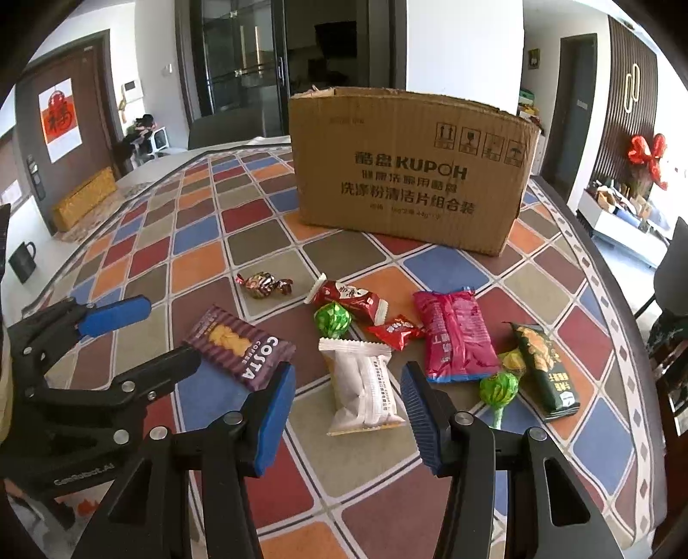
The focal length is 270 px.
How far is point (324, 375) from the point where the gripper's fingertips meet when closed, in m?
0.052

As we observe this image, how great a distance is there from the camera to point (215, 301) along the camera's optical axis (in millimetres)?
225

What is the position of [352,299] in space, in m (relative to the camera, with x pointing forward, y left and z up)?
(0.196, -0.004, -0.003)

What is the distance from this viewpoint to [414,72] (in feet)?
3.103

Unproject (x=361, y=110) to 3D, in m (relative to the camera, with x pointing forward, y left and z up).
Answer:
(0.184, -0.012, 0.157)

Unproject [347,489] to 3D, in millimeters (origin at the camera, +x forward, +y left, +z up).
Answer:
(122, 0, -110)

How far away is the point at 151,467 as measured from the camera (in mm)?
47

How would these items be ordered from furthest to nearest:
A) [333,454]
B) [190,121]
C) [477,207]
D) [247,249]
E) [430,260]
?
[190,121]
[247,249]
[430,260]
[477,207]
[333,454]

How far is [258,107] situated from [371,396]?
101.9 centimetres

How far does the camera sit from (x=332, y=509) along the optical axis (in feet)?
0.367

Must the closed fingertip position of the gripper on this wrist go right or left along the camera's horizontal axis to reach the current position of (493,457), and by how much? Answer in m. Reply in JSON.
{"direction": "right", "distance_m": 0.037}

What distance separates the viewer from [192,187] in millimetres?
443

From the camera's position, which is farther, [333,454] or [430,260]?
[430,260]

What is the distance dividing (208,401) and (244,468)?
0.127 metres

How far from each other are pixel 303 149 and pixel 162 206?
35.8 centimetres

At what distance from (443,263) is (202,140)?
3.441 ft

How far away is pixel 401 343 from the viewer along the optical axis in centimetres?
17.1

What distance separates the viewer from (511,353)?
0.532 ft

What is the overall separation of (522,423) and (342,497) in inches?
5.02

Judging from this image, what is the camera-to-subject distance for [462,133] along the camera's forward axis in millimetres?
174

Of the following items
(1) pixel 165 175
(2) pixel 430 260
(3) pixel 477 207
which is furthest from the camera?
(1) pixel 165 175

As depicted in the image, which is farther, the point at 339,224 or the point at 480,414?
the point at 339,224

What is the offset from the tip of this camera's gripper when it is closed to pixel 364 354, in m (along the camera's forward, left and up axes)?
(0.031, -0.009, 0.001)

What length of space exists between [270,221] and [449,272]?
0.725 ft

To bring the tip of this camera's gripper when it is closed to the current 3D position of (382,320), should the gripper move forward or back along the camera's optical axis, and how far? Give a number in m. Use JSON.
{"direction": "forward", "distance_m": 0.068}

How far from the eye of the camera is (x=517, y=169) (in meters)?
0.178

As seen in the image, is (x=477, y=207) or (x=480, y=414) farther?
(x=477, y=207)
